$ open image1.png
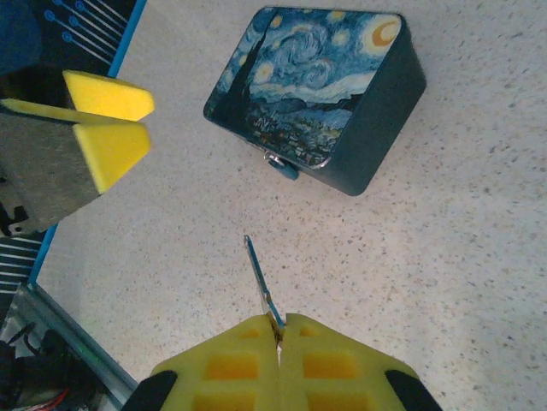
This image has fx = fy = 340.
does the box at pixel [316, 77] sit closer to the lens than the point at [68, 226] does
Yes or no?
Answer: yes
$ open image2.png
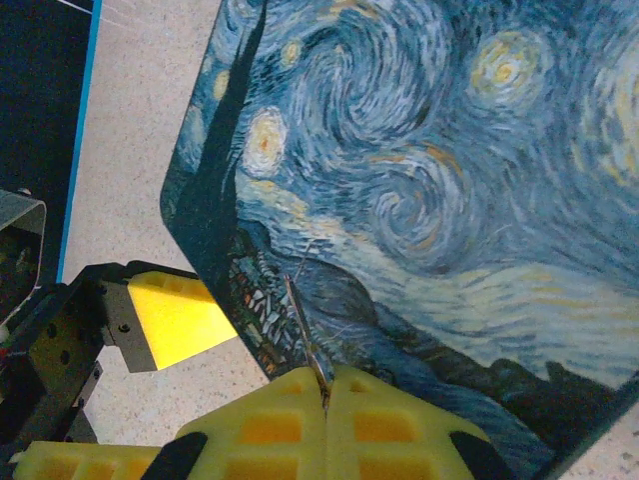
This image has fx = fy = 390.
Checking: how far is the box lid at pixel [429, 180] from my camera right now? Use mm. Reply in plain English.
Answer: Somewhere near 87 mm.
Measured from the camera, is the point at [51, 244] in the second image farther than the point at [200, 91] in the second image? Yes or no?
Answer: yes
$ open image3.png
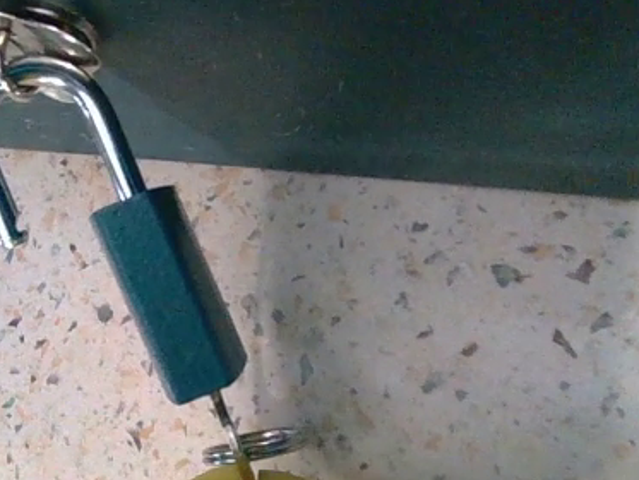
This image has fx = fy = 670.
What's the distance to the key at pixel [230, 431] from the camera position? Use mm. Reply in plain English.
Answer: I'd say 93 mm.
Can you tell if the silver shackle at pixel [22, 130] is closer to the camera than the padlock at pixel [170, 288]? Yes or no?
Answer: no
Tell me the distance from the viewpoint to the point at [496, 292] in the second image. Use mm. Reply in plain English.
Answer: It's 76 mm away.
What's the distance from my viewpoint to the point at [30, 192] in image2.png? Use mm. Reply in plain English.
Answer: 586 mm, roughly.
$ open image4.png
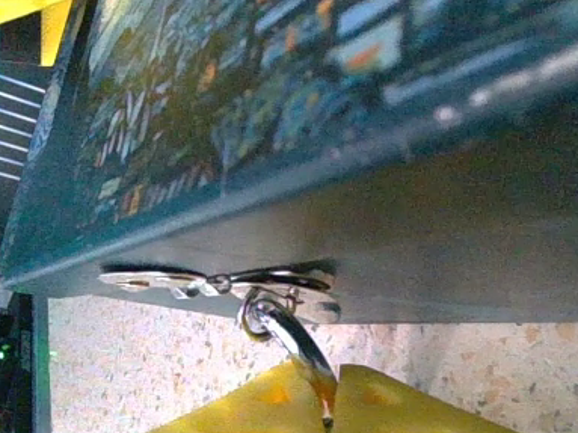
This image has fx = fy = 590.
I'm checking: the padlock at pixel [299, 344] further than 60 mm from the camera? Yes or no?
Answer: yes
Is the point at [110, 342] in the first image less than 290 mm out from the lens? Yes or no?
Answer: no
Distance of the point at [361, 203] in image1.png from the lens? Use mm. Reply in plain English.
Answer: Somewhere near 296 mm.
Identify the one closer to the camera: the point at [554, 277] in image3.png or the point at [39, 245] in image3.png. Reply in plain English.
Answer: I'd say the point at [554, 277] in image3.png.
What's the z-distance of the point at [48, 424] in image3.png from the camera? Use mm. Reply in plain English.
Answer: Close to 119 mm.
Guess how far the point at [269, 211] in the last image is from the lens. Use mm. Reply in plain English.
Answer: 46 mm, roughly.
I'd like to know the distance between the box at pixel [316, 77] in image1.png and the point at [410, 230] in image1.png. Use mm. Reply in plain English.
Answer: That's roughly 143 mm.
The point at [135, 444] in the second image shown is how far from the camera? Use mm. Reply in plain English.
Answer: About 366 mm.
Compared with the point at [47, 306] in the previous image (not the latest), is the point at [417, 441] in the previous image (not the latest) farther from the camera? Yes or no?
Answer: no
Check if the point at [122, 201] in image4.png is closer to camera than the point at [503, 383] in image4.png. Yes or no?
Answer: yes
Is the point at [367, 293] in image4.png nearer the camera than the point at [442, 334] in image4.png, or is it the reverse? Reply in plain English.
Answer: That's the point at [367, 293] in image4.png.
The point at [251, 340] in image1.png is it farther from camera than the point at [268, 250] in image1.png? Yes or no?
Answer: no
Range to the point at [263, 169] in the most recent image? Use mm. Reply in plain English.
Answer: Roughly 43 mm.
